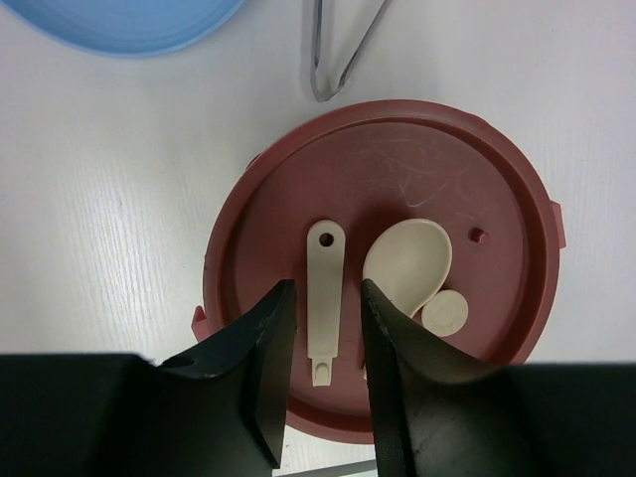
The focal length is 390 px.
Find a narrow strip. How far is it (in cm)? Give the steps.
Location: (325, 299)
Edge pixels: (307, 302), (340, 304)
Span in the image = sqrt((340 - 307)**2 + (304 - 302)**2) = 33 px
Real span ~ 1.3 cm
Distance = focal length * real span / span in the image = 390 * 1.3 / 33 = 15.4 cm
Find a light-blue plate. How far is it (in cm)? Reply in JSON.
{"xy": [130, 24], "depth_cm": 26.1}
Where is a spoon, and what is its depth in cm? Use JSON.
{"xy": [412, 253], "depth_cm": 14.8}
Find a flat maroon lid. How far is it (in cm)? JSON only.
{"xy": [397, 169], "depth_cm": 15.1}
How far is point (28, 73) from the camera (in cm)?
26.6
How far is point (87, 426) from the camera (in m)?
0.031
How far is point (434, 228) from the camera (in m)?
0.141
